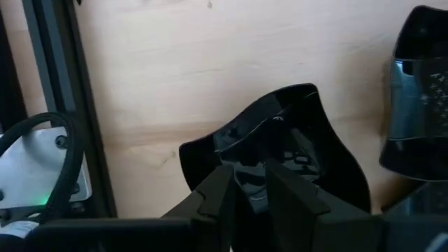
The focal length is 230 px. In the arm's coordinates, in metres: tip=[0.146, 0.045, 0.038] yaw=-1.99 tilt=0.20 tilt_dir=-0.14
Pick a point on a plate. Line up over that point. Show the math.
Plate: pixel (253, 174)
Where the gripper would land: (245, 155)
Offset right in the picture ≈ 0.004 m
Offset up in the picture ≈ -0.011 m
Picture right, in the arm's axes = (cos(yaw), sin(yaw)) = (cos(-1.99), sin(-1.99)) = (-0.407, -0.913)
Picture up, in the arm's axes = (-sin(yaw), cos(yaw)) = (0.913, -0.407)
Move = offset right × picture right + offset up × picture up = 0.004 × (-0.407, -0.913) + (-0.011) × (0.913, -0.407) = (-0.012, 0.001) m
Target = tip + move = (0.146, 0.045) + (-0.012, 0.001) = (0.134, 0.046) m
Distance to move = √((-0.012)² + 0.001²) = 0.012 m
Lined up already (within 0.02 m)? 0.012 < 0.02, so yes
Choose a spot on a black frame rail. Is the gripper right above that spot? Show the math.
Black frame rail: pixel (63, 105)
Where the gripper would land: (245, 155)
Offset right in the picture ≈ -0.118 m
Offset up in the picture ≈ 0.029 m
Picture right, in the arm's axes = (cos(yaw), sin(yaw)) = (cos(-1.99), sin(-1.99)) = (-0.407, -0.913)
Picture up, in the arm's axes = (-sin(yaw), cos(yaw)) = (0.913, -0.407)
Move = offset right × picture right + offset up × picture up = -0.118 × (-0.407, -0.913) + 0.029 × (0.913, -0.407) = (0.075, 0.096) m
Target = tip + move = (0.146, 0.045) + (0.075, 0.096) = (0.221, 0.141) m
Distance to move = √(0.075² + 0.096²) = 0.122 m
Lined up (within 0.02 m)? 0.122 ≥ 0.02, so no
